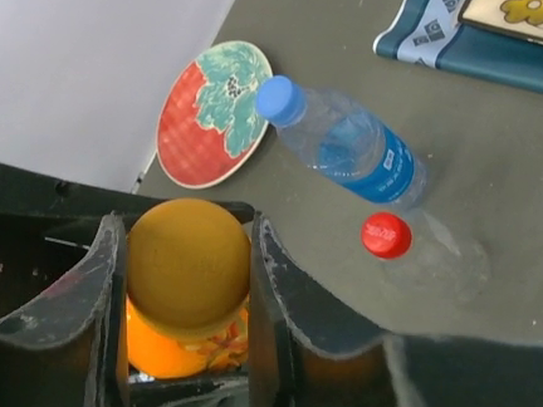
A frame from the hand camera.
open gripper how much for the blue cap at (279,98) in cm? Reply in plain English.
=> It measures about 3.5 centimeters.
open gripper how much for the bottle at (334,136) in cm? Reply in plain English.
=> It measures about 6.0 centimeters.
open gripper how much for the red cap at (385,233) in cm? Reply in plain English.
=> It measures about 3.1 centimeters.
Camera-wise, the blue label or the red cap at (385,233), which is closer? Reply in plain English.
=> The nearer one is the red cap.
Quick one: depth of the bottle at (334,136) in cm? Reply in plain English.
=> About 36.6 centimeters from the camera.
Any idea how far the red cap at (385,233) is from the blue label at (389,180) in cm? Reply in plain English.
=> About 10.8 centimeters apart.
